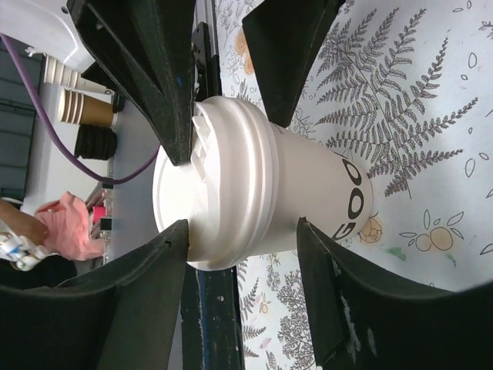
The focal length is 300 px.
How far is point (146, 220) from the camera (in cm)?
54.7
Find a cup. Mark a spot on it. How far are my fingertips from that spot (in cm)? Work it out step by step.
Where the fingertips would meet: pixel (243, 227), depth ≈ 14.9 cm
Cup: pixel (254, 176), depth ≈ 12.2 cm
Ahead = object depth − fingertip depth = 12.2 − 14.9 = -2.7 cm
Right of the fingertips ≈ 0.5 cm
Down from the fingertips ≈ -2.4 cm
Straight-line distance = √(ahead² + right² + down²) = √((-2.7)² + 0.5² + (-2.4)²) = 3.6 cm
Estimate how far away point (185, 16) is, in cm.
10.9
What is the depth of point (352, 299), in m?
0.073
